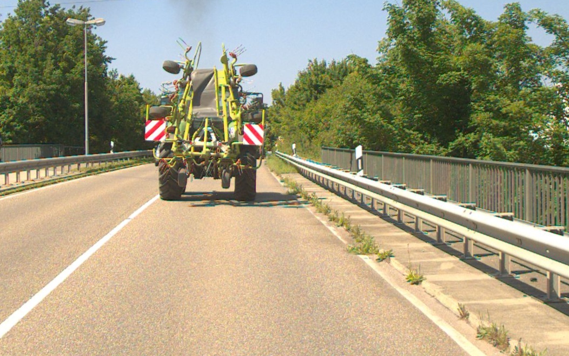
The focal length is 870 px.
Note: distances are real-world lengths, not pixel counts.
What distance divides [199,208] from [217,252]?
7247mm

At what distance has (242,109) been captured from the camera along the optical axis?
1872 cm

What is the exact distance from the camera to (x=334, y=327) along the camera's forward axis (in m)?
7.28

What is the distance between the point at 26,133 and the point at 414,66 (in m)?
28.6

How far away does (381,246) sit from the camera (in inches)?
463

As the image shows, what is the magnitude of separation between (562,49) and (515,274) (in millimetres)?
16858

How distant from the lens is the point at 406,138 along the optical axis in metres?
25.9

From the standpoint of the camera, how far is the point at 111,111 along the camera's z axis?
7517 cm

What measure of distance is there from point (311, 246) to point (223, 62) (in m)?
6.74

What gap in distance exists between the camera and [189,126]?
18600mm

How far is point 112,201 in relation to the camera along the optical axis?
2021 centimetres

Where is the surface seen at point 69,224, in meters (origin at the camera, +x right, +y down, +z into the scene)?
(-3.76, 0.77, 15.13)

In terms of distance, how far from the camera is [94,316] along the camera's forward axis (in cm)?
758

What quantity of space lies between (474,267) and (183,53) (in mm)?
10339

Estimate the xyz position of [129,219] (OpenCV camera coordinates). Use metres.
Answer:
(-2.85, 0.73, 15.95)

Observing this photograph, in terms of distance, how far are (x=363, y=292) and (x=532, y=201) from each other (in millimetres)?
3243

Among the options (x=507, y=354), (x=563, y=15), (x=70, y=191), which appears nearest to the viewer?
(x=507, y=354)

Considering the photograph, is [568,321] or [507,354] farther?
[568,321]

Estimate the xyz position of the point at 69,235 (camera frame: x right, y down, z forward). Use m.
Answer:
(-3.35, 0.86, 13.48)

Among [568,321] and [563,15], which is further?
[563,15]

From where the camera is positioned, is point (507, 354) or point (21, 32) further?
point (21, 32)

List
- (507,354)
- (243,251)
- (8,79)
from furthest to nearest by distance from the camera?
(8,79)
(243,251)
(507,354)

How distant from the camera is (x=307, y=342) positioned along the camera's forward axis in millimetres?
6745
